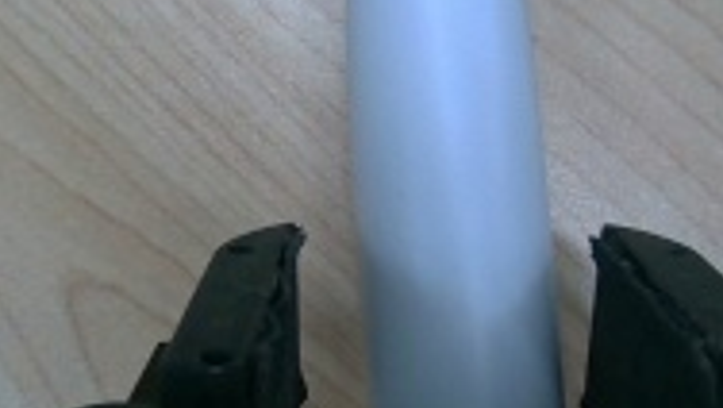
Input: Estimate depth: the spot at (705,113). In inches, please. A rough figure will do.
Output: 5 inches
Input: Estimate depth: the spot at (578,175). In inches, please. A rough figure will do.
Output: 5 inches
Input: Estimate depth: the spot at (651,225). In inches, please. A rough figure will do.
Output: 5 inches
